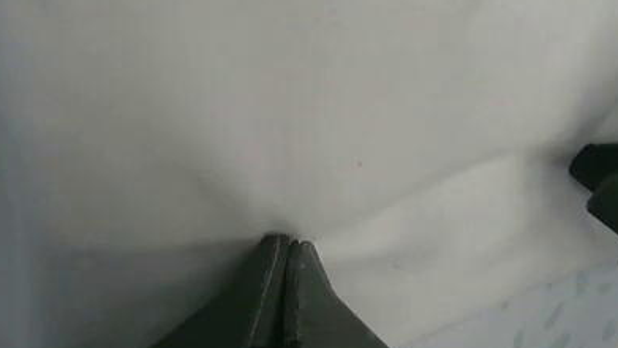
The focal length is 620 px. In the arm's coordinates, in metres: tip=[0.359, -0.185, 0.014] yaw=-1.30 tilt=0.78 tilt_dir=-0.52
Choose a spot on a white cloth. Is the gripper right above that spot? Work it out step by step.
White cloth: at (334, 5)
Where the gripper would land: (274, 241)
Offset right in the image ≈ 0.016 m
Offset up in the image ≈ 0.056 m
Image right, in the arm's axes = (cos(yaw), sin(yaw)) = (cos(-1.30), sin(-1.30)) = (0.267, -0.964)
Image up, in the arm's axes = (-sin(yaw), cos(yaw)) = (0.964, 0.267)
Move = offset right × image right + offset up × image up = 0.016 × (0.267, -0.964) + 0.056 × (0.964, 0.267) = (0.058, 0.000) m
Target = tip + move = (0.359, -0.185) + (0.058, 0.000) = (0.417, -0.185) m
Distance to move = √(0.058² + 0.000²) = 0.058 m
Lined up (within 0.02 m)? 0.058 ≥ 0.02, so no
